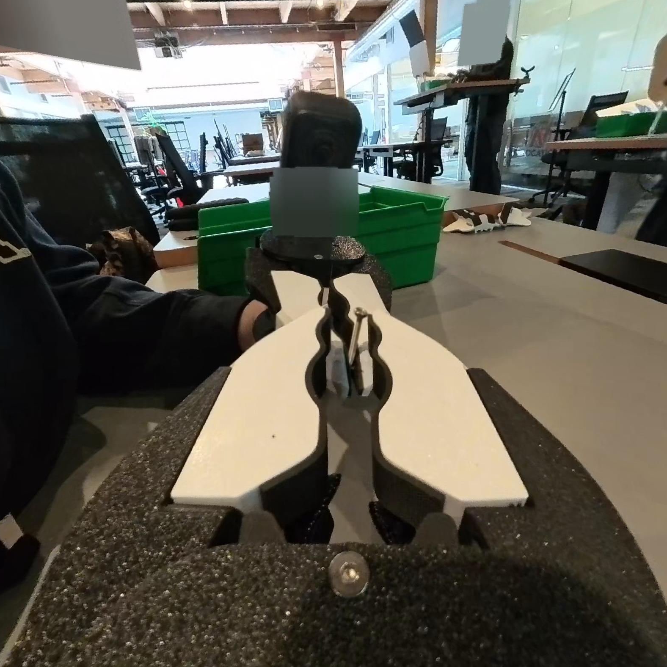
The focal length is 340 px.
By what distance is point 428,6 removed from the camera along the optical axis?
430.2cm

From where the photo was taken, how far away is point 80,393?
287mm

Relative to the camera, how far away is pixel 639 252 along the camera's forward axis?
468 mm

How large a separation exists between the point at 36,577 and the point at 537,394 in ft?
1.02

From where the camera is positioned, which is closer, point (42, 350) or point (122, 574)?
point (122, 574)

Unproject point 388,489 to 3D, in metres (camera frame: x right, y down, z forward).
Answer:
(0.012, 0.033, 0.071)

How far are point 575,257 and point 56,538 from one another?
615mm

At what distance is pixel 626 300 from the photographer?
349 mm

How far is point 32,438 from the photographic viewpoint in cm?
20.9

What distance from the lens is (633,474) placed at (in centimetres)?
17.8

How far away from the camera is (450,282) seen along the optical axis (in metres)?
0.44

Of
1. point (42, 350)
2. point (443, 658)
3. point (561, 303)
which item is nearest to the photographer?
point (443, 658)

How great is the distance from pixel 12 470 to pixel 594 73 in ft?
18.28

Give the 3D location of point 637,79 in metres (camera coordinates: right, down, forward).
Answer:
(3.092, -2.567, 3.325)

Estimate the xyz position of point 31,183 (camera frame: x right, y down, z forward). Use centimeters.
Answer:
(-90.9, -45.6, 109.4)

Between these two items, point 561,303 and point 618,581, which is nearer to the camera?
point 618,581

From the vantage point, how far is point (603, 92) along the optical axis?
3645mm

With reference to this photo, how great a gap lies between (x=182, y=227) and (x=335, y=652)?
0.85 meters

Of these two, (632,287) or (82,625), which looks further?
(632,287)

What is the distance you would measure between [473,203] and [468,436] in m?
0.80

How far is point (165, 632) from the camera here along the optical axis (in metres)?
0.04

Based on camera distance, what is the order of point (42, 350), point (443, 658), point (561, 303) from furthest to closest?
point (561, 303) > point (42, 350) > point (443, 658)

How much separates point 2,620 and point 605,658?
23.1cm
